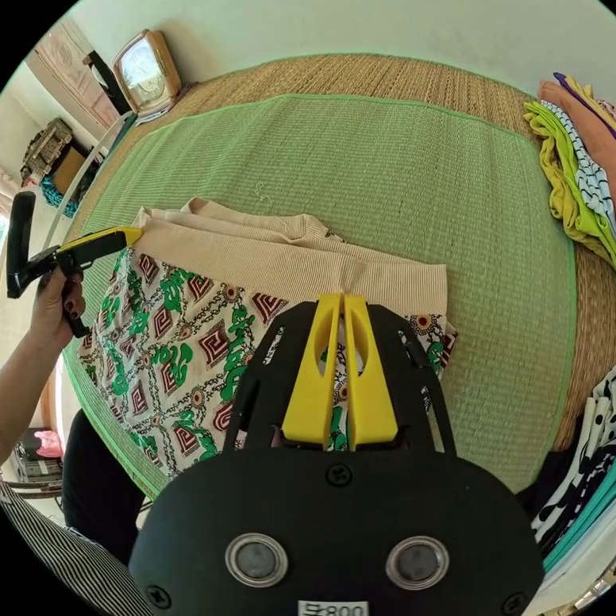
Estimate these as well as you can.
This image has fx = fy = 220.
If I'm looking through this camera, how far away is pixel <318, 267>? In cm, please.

21.4

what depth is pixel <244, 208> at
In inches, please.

10.7

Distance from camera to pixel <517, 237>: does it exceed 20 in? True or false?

false

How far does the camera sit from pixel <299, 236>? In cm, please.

23.1

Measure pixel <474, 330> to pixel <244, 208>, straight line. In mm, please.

300

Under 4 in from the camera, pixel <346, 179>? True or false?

false

